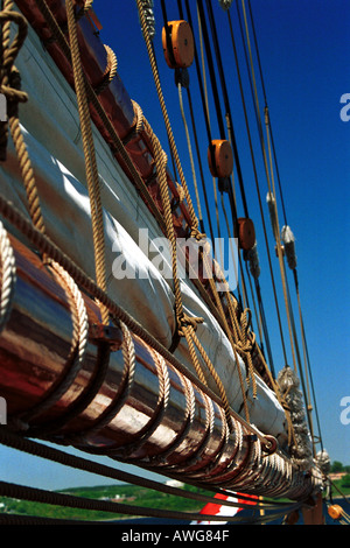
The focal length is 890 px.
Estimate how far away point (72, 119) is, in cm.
242.8
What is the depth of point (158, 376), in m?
2.166
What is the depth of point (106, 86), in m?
2.713
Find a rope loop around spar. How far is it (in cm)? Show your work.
Position in the image: (74, 350)
Edge pixels: (43, 429), (76, 285)
Size in the image = √((76 - 43)² + (429 - 285)²) = 148 px
Real size ≈ 31.3 cm
Depth = focal length · real size / size in the image = 890 · 31.3 / 148 = 188.2 cm
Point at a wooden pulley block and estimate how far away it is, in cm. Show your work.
Position in the image: (179, 44)
Edge pixels: (176, 21), (180, 68)
Size in the image = √((180 - 176)² + (68 - 21)²) = 47 px
Real size ≈ 18.1 cm
Depth = focal length · real size / size in the image = 890 · 18.1 / 47 = 342.7 cm
